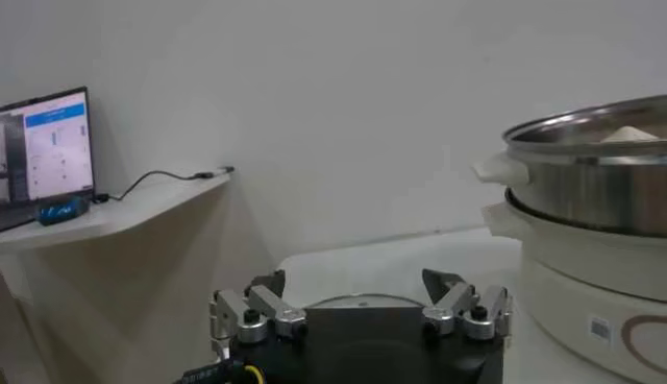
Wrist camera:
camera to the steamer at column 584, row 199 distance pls Its depth is about 28.1 centimetres.
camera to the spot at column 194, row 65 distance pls Its depth is about 71.4 centimetres.
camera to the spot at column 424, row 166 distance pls Its depth is about 69.6 centimetres.
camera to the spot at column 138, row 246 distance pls Its depth is about 84.2 centimetres.
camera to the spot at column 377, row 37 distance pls Its depth is about 64.9 centimetres.
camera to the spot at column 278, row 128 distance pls Its depth is about 72.0 centimetres.
